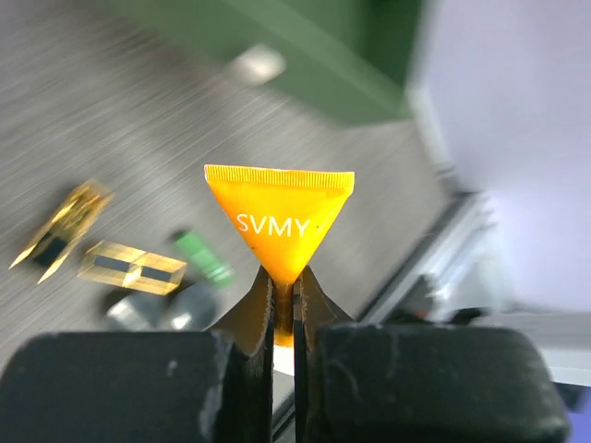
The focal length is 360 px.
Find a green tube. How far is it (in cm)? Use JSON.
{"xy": [203, 258], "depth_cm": 35.8}
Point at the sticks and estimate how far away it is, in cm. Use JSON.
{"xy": [131, 266], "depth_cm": 31.1}
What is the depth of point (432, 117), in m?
0.634
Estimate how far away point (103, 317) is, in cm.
31.0
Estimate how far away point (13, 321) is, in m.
0.273
